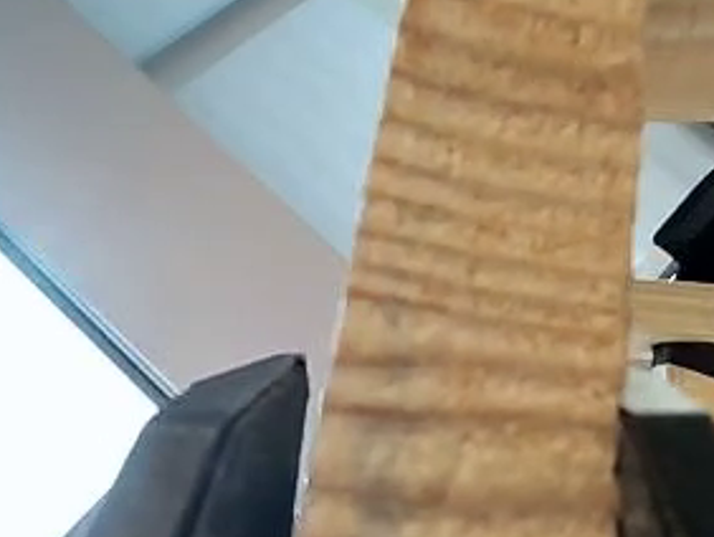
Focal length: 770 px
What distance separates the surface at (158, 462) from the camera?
0.072 m
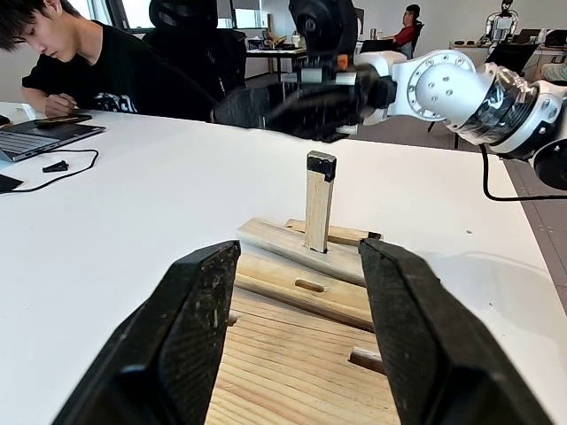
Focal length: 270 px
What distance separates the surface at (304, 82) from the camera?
0.221 m
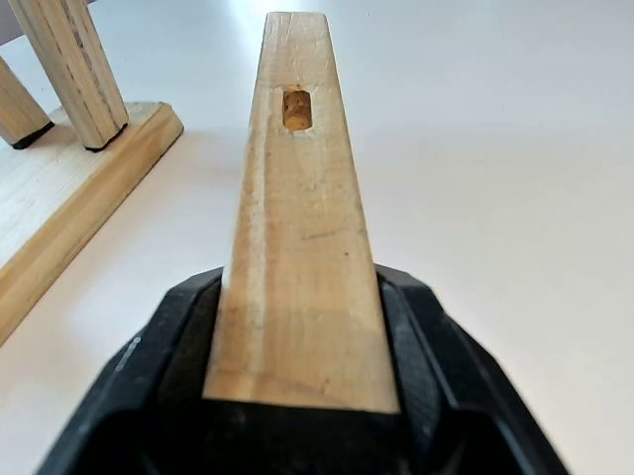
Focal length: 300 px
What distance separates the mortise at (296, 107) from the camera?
0.126 m
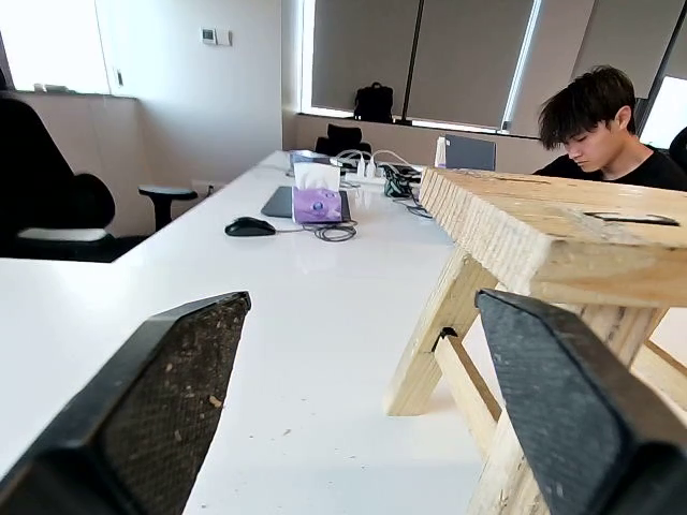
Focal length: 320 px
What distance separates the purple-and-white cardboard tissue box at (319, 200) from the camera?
0.761 m
